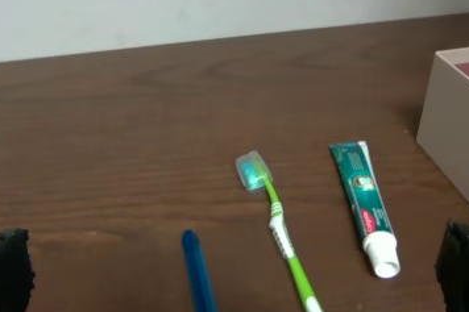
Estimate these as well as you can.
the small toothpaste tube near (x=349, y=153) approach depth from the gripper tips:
23.8 centimeters.
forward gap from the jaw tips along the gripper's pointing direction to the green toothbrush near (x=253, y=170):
22.8 centimeters.
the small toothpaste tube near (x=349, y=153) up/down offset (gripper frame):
Down 13.3 centimeters.
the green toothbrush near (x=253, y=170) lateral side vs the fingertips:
Right.
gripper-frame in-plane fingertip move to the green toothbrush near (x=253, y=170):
Right 2.3 centimeters / down 14.3 centimeters.
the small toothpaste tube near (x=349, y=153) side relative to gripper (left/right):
Right.
